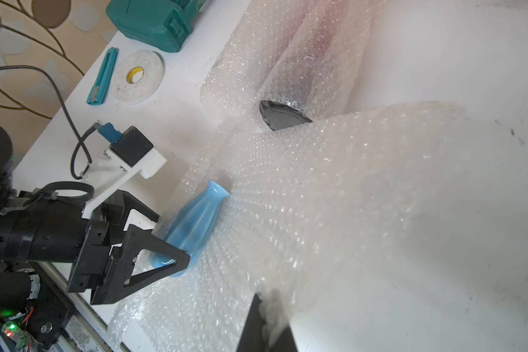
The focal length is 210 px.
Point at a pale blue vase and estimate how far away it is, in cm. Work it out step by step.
Location: (190, 231)
Edge pixels: (179, 212), (211, 231)
Size in the image = √((211 - 179)² + (231 - 212)²) = 37 px
True size ≈ 4.7 cm
Distance = focal length · true size / size in the image = 210 · 4.7 / 37 = 26.7 cm
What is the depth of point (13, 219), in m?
0.184
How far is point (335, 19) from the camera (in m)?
0.267
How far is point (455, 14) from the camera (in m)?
0.344
